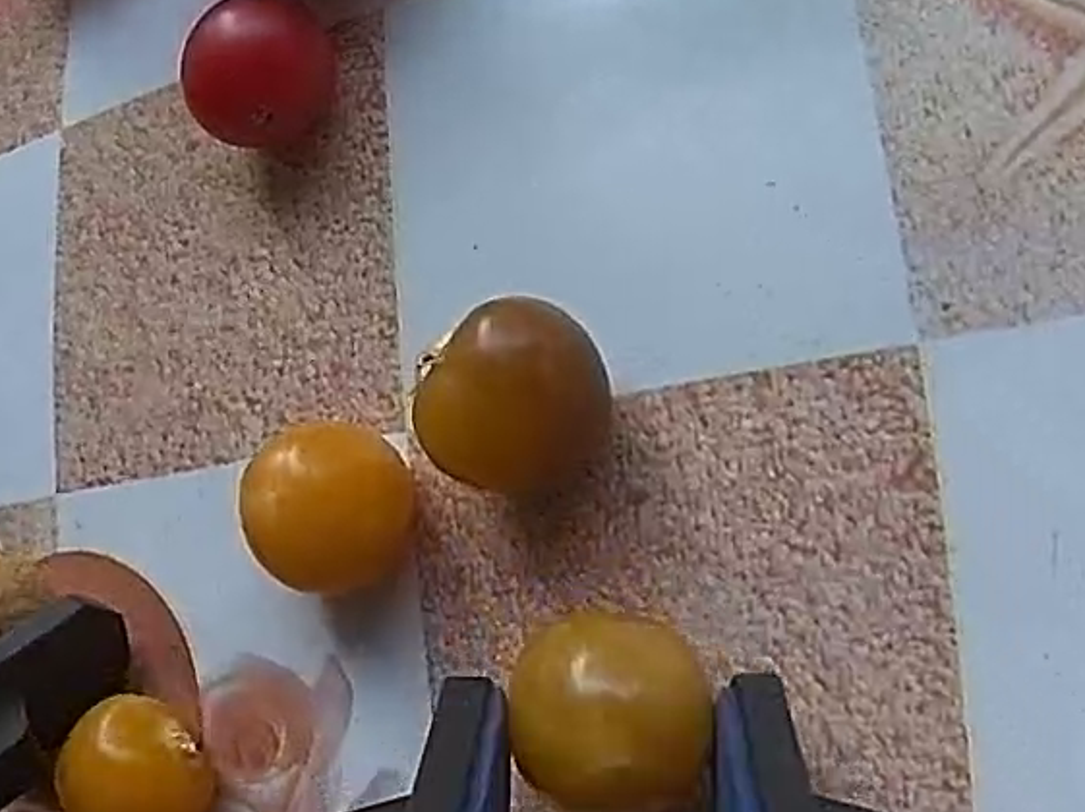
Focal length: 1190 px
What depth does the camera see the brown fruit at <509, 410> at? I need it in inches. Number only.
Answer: 5.1
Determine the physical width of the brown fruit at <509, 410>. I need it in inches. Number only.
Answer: 0.9
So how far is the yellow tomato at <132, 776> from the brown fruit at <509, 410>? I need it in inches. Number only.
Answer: 2.9
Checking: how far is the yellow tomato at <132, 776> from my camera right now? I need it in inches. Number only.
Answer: 5.7
